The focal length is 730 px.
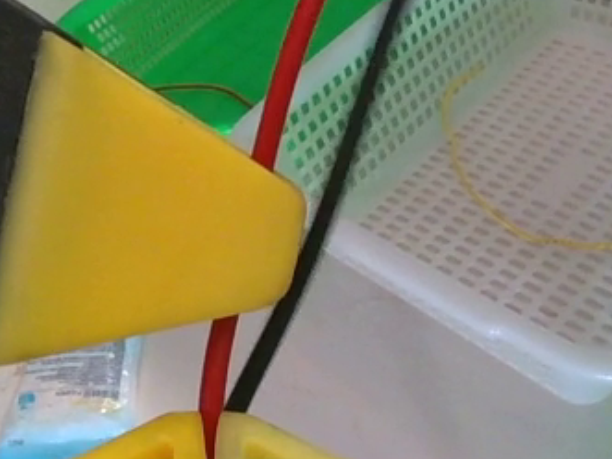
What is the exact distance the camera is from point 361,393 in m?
0.43

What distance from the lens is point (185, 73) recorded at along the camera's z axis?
2.197 feet

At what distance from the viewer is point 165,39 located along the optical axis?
2.204ft

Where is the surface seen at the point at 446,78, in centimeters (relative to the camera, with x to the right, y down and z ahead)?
(10.0, -11.0, 54.3)

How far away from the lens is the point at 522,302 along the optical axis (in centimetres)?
44.2

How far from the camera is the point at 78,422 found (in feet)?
1.44

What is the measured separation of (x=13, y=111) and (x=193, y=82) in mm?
605

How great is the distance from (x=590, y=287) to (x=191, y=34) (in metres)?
0.43

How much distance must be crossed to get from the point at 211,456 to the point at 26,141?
1.54 inches

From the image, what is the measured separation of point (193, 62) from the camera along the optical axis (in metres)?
0.68

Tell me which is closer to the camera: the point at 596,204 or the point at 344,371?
the point at 344,371

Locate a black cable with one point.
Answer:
(363, 102)

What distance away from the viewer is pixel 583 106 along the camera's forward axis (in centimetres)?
53.6

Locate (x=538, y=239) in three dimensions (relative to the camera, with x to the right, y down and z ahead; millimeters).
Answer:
(139, 5, 466)

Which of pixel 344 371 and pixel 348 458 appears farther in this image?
pixel 344 371

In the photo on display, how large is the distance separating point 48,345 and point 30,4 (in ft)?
2.20

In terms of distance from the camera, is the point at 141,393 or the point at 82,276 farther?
the point at 141,393

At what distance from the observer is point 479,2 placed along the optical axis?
544mm

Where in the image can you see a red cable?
(294, 47)
